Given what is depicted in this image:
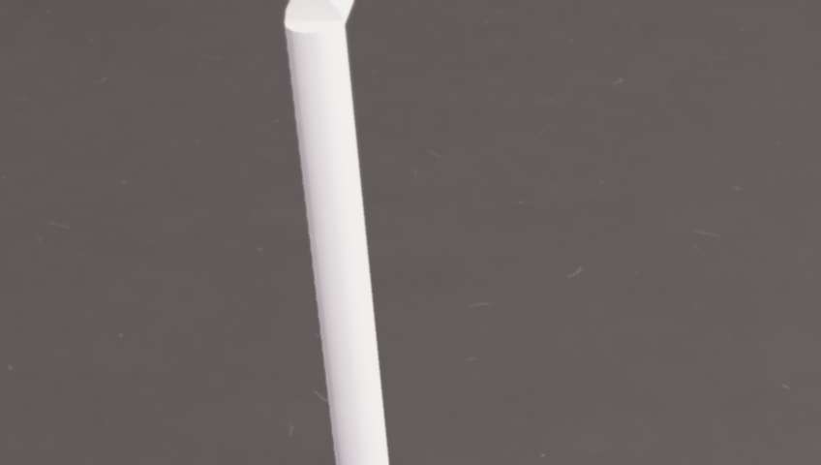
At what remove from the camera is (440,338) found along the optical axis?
1082mm

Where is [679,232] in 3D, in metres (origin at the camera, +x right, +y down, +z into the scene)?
(0.155, 0.000, 1.218)

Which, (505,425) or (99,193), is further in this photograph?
(99,193)

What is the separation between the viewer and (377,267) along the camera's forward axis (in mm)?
1183

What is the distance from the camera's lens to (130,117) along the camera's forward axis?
4.874 feet

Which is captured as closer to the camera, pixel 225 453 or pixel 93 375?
pixel 225 453

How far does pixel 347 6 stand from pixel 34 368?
26.34 inches

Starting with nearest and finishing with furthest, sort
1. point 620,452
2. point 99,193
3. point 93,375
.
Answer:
1. point 620,452
2. point 93,375
3. point 99,193

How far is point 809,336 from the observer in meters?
1.06

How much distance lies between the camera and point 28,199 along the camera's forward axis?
1.32 metres

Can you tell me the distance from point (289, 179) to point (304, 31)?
3.004 feet

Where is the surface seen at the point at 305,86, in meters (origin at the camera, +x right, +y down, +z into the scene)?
(-0.021, -0.030, 0.431)

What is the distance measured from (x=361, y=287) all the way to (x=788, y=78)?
3.598 ft

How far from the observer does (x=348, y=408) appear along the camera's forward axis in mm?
471

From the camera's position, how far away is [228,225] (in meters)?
1.26

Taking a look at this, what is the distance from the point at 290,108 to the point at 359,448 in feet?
3.36

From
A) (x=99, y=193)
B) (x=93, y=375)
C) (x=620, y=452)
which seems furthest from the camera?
(x=99, y=193)

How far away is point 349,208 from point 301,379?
601 mm

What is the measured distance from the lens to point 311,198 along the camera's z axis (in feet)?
1.46

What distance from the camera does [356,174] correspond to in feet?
1.46

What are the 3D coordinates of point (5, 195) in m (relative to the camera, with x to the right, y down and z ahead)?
(-0.255, -0.023, 1.333)

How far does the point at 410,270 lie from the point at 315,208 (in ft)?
2.40
